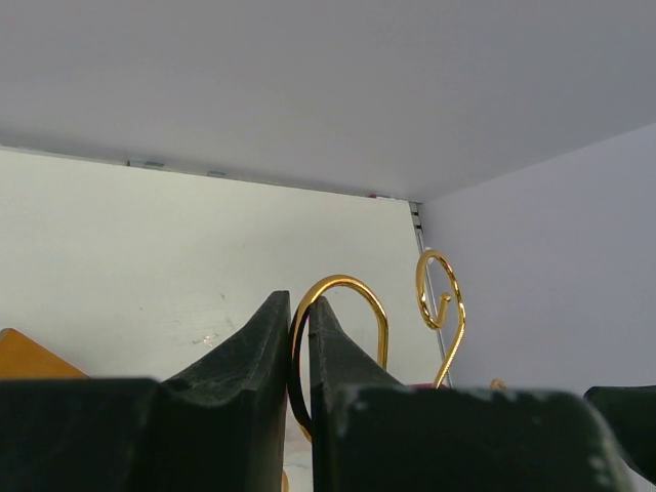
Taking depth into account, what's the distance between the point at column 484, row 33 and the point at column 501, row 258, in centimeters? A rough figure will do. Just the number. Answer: 57
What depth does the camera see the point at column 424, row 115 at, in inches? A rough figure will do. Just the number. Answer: 21
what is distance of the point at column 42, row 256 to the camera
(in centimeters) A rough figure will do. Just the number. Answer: 40
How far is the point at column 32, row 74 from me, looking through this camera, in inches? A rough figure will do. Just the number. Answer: 13
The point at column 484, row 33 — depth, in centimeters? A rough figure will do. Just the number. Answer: 39
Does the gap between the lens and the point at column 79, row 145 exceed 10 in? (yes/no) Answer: yes
